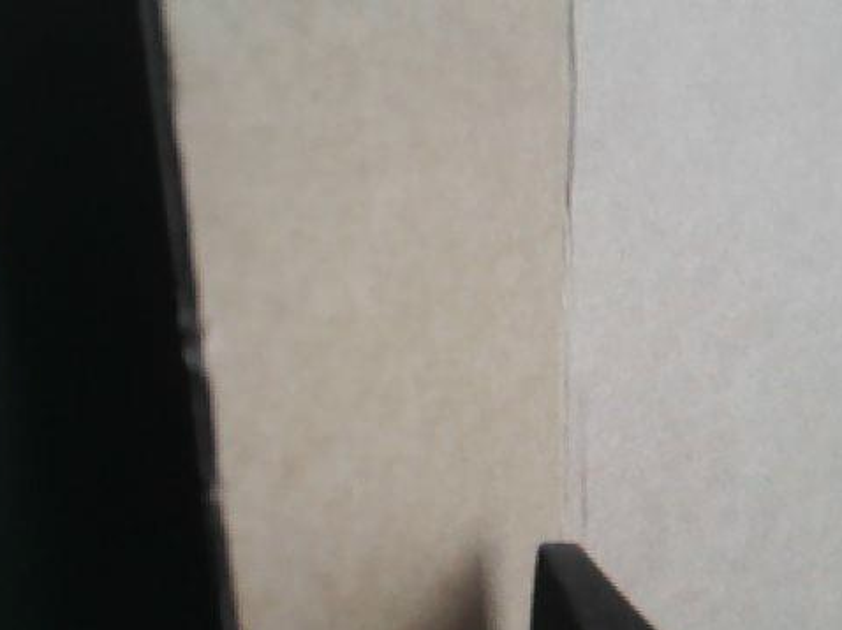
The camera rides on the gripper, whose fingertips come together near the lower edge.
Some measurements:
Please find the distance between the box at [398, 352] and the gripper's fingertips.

4.4 centimetres

